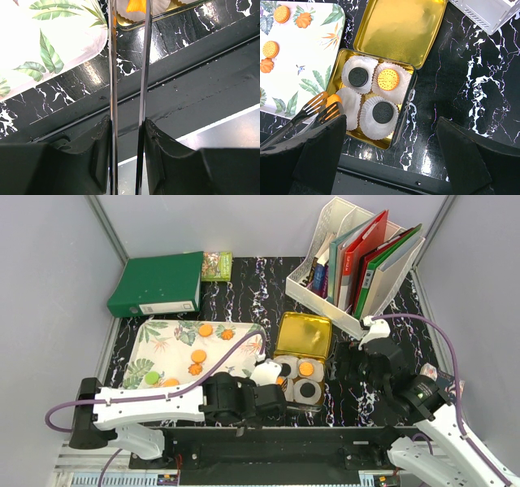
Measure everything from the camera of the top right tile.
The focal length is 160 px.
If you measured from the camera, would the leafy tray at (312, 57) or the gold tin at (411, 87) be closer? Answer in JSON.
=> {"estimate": "gold tin"}
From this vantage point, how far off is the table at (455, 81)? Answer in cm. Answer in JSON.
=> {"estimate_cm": 32.2}
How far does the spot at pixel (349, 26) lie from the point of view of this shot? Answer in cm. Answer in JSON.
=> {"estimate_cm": 39.6}
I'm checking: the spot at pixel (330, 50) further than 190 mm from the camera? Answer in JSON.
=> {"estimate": true}
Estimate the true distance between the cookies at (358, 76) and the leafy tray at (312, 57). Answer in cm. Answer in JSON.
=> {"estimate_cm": 15.1}
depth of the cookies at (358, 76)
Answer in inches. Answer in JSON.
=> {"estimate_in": 14.1}
